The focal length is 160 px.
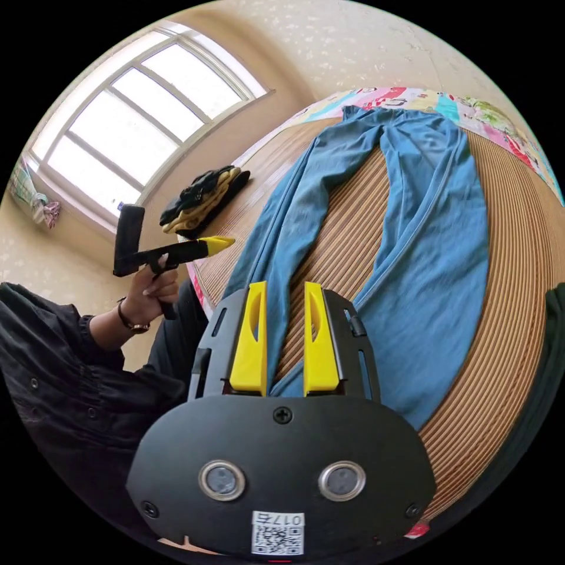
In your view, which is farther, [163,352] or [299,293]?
[163,352]

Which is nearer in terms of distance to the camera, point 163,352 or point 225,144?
point 163,352

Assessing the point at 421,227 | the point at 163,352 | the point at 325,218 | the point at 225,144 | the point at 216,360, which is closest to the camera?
the point at 216,360

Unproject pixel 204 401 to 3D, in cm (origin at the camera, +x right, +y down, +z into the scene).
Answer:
(-2.7, 4.0, 4.6)

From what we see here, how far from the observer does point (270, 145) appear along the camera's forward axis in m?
0.592

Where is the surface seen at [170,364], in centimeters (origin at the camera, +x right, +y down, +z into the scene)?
(-26.7, 18.2, 31.8)

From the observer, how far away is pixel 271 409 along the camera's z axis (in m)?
0.045

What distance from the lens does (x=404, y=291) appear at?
0.141m

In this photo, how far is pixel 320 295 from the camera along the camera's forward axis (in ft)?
0.344

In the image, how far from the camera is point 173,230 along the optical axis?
1.599 ft

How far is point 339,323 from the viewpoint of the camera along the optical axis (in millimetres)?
84

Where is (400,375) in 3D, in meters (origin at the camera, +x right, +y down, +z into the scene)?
(0.109, 0.079, 0.115)

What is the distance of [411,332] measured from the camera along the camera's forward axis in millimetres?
124

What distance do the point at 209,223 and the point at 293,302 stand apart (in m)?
0.463

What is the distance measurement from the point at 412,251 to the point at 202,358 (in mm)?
214

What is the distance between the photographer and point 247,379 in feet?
0.198

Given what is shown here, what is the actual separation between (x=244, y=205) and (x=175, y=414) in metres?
0.479

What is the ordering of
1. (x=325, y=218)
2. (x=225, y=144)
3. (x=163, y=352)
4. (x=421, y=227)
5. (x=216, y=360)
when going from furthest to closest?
(x=225, y=144)
(x=163, y=352)
(x=325, y=218)
(x=421, y=227)
(x=216, y=360)

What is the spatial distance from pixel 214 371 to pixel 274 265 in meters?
0.189

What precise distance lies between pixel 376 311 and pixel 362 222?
13.2 cm

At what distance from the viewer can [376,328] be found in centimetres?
14.5

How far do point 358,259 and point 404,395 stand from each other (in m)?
0.158

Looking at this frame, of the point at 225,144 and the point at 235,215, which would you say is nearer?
the point at 235,215
